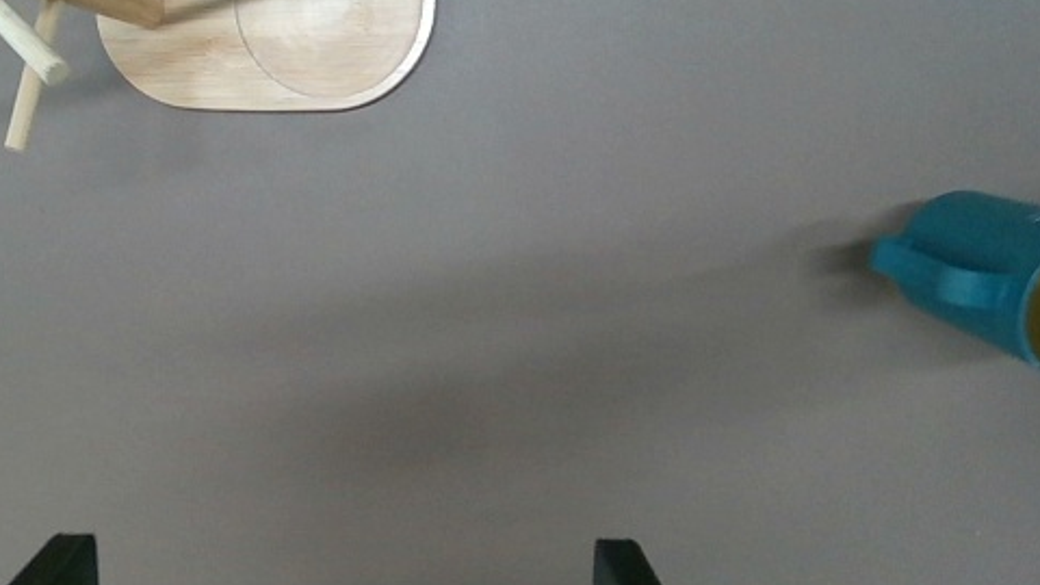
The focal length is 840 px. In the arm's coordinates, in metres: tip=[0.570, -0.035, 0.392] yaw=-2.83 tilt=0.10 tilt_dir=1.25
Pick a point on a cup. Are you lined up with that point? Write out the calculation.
Cup: pixel (993, 265)
Going straight down, the gripper lands at: (421, 229)
Error right in the picture ~ 0.302 m
Error up in the picture ~ -0.007 m
Picture right, in the arm's axes = (cos(yaw), sin(yaw)) = (cos(-2.83), sin(-2.83)) = (-0.952, -0.307)
Picture up, in the arm's axes = (-sin(yaw), cos(yaw)) = (0.307, -0.952)
Move = error right * picture right + error up * picture up = 0.302 * (-0.952, -0.307) + (-0.007) * (0.307, -0.952) = (-0.290, -0.086) m
Target = tip + move = (0.570, -0.035) + (-0.290, -0.086) = (0.280, -0.121) m
Length of the move = sqrt((-0.290)**2 + (-0.086)**2) = 0.302 m
Lined up (within 0.02 m)? 0.302 >= 0.02, so no
